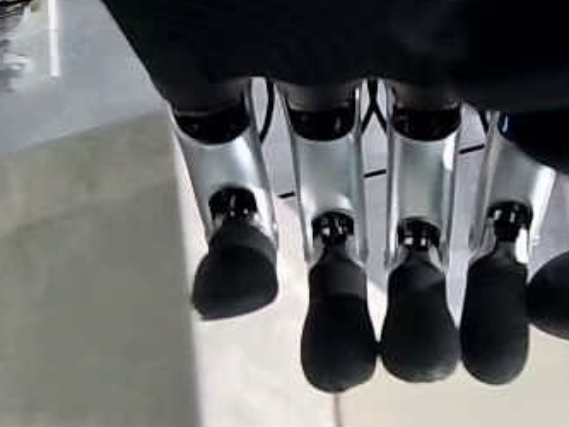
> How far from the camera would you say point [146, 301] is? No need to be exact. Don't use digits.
Eight inches
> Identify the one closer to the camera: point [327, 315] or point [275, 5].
Point [275, 5]
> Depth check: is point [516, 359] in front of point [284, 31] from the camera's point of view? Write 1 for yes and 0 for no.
0
